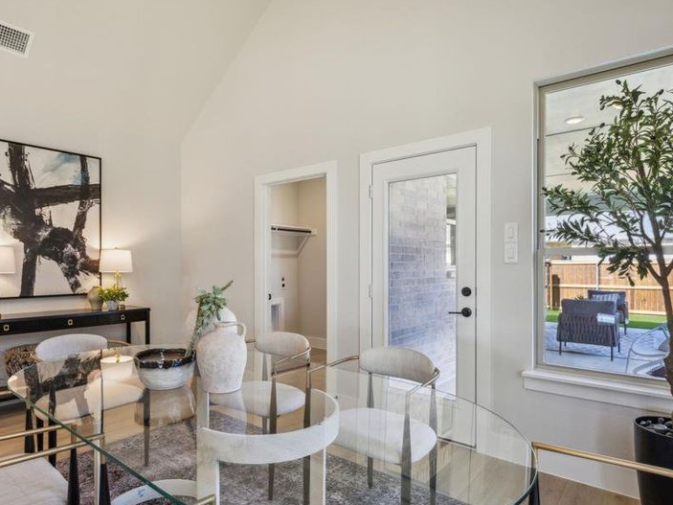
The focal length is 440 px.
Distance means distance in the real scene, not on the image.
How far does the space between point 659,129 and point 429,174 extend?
136 cm

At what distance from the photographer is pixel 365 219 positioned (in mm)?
3564

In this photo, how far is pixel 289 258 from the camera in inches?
266

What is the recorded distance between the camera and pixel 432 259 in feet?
10.8

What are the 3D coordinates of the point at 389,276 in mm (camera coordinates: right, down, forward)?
(399, 188, 3486)

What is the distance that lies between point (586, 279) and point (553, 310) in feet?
0.87

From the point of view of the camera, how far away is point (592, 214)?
249cm

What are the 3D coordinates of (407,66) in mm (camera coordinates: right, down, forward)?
(516, -1382, 3388)

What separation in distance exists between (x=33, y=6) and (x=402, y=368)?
391cm

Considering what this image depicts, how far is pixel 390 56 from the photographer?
3.48m

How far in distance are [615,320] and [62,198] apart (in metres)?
4.69

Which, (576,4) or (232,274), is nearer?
(576,4)

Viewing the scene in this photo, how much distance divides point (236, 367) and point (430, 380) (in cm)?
95

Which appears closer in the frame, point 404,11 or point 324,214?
point 404,11

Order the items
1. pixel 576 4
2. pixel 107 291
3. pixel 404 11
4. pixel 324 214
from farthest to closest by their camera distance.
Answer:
1. pixel 324 214
2. pixel 107 291
3. pixel 404 11
4. pixel 576 4

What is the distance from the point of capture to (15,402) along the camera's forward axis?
12.6 feet

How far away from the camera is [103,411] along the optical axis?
187 cm

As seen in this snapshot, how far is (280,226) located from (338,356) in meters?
2.91

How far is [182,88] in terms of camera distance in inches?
182

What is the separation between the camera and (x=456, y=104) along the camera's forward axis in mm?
3163

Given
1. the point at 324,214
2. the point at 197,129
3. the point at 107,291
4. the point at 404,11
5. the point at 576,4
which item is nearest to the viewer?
the point at 576,4

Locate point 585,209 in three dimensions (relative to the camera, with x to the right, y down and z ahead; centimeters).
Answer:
(128, -22, 241)
